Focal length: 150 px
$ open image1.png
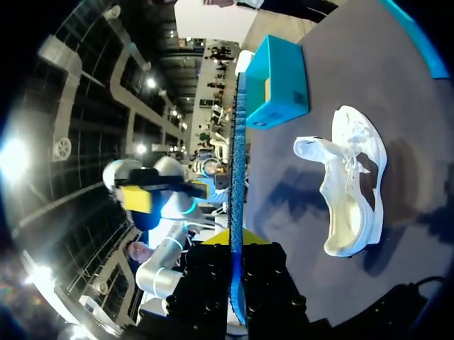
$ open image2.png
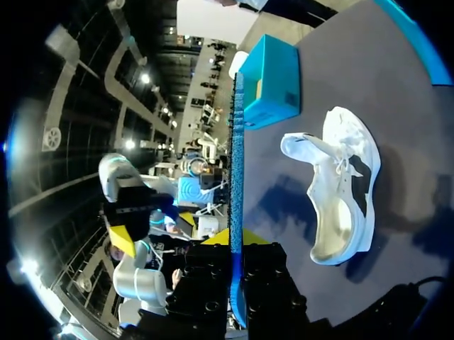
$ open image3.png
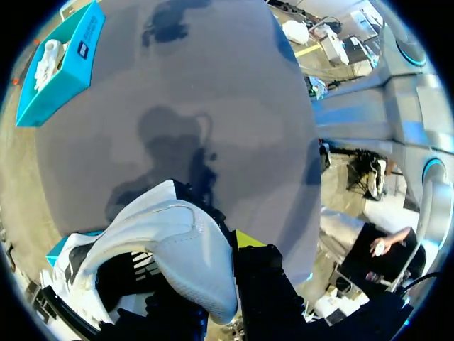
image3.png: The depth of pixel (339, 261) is 698 millimetres.
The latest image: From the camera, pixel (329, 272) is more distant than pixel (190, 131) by 1768 millimetres.
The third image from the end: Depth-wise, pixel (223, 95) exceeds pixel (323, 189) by 5865 millimetres.
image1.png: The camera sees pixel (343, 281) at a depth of 215 millimetres.
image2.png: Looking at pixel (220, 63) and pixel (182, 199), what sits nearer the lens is pixel (182, 199).
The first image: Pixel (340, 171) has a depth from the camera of 217 millimetres.
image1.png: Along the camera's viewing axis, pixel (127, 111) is 4374 millimetres out.
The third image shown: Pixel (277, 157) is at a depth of 388 millimetres.
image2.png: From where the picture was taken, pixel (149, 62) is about 4811 millimetres away.
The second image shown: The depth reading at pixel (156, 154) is 6503 millimetres.
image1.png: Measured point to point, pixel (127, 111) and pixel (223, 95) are 4277 millimetres apart.
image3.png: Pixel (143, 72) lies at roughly 267 millimetres from the camera.
